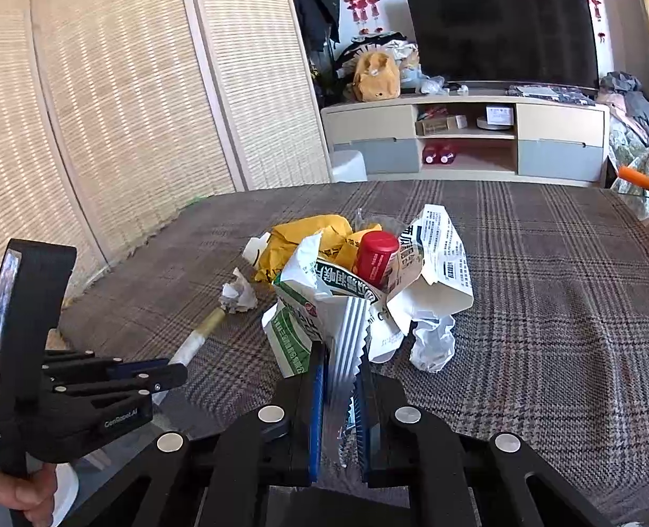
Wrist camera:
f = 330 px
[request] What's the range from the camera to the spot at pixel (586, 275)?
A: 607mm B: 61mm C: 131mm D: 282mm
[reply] D
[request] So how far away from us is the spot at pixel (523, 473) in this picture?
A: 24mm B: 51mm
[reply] B
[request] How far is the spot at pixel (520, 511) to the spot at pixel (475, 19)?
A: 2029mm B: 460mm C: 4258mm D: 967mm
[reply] A
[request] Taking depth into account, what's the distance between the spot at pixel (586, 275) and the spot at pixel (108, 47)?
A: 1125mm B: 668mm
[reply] A
